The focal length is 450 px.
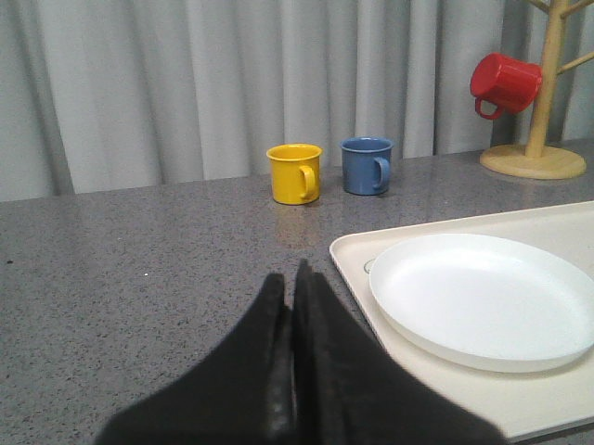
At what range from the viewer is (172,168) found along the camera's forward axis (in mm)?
749

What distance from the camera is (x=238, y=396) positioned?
65 millimetres

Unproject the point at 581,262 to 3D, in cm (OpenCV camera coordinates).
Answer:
(28.1, 6.1, 45.5)

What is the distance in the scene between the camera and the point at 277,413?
65 mm

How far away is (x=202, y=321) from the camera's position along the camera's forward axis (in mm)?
395

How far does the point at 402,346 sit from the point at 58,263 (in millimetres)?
381

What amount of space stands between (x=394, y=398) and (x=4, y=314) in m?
0.460

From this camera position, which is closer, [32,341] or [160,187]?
[32,341]

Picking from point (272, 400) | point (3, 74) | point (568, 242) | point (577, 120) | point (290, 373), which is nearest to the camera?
point (272, 400)

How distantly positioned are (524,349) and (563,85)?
651 mm

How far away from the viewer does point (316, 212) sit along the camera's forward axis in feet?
1.990

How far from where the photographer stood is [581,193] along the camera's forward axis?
62.6 centimetres

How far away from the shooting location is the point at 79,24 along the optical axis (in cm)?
63.1

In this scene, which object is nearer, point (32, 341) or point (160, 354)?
point (160, 354)

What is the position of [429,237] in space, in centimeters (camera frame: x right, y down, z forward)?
(13.8, 3.8, 48.0)

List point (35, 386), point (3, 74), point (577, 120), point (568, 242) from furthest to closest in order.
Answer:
point (577, 120), point (3, 74), point (568, 242), point (35, 386)

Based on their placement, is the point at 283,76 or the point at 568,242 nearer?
the point at 568,242

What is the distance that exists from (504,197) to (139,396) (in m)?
0.514

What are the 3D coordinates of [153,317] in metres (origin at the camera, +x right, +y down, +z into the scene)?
(-0.127, 0.102, 0.404)

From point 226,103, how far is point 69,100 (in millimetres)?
225

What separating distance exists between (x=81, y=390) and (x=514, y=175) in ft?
2.089

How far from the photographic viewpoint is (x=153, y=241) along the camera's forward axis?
1.799ft

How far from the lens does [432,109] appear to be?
0.792 metres
